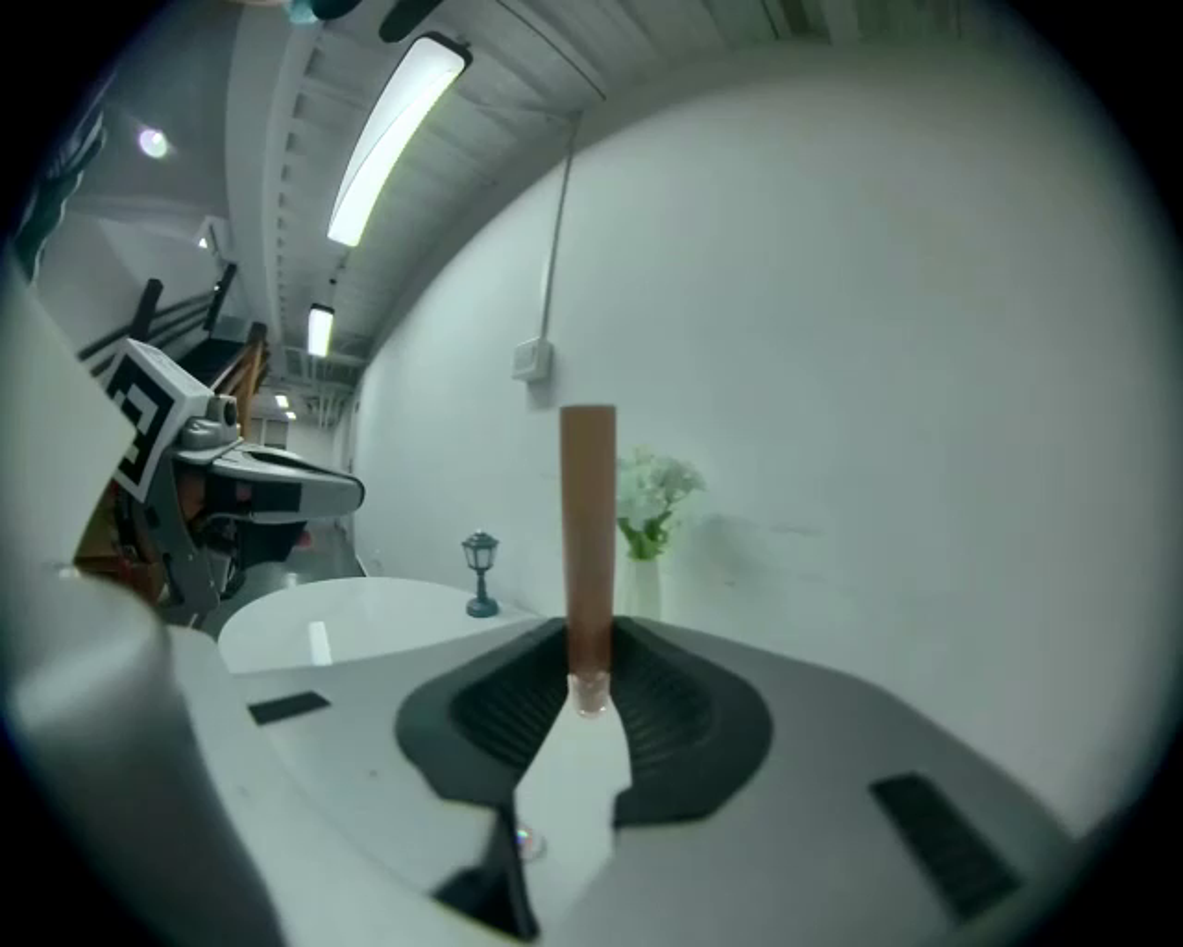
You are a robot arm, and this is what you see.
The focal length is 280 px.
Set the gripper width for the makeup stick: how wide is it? about 17 millimeters
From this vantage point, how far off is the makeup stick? about 87 millimeters
